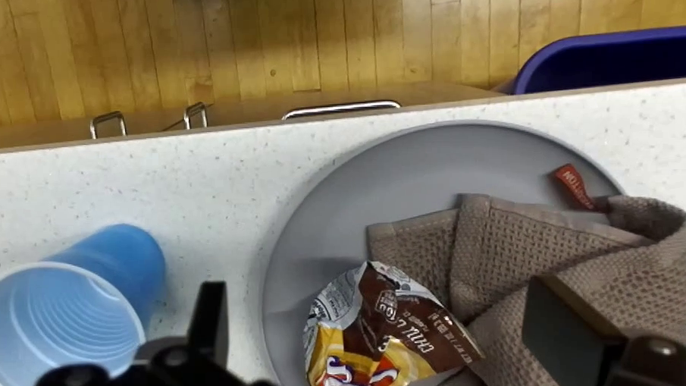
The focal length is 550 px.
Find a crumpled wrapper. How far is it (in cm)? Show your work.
Pixel: (389, 335)
Opposite edges: (305, 367), (440, 301)
Span in the image = √((440 - 305)² + (367 - 301)²) = 150 px
True span ≈ 9.6 cm
Distance = focal length · true span / span in the image = 550 · 9.6 / 150 = 35.2 cm
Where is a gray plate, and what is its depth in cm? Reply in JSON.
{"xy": [427, 169], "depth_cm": 36.1}
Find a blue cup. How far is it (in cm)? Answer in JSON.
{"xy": [127, 259], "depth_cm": 33.0}
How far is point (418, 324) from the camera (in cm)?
36.1
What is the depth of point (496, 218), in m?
0.348
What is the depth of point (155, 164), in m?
0.376
